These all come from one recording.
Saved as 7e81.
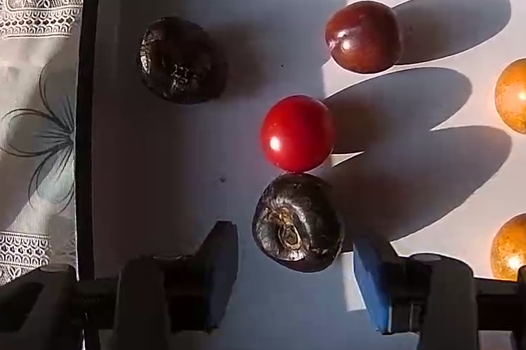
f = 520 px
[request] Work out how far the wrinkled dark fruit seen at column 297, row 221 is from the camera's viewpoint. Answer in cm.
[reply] 21.2 cm.
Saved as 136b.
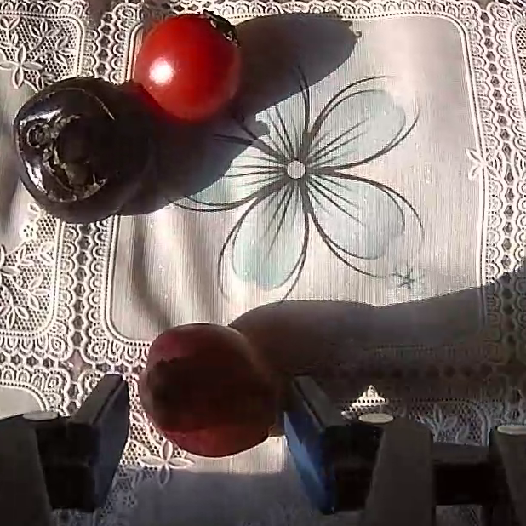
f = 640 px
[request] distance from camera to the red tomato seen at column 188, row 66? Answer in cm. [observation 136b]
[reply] 18.1 cm.
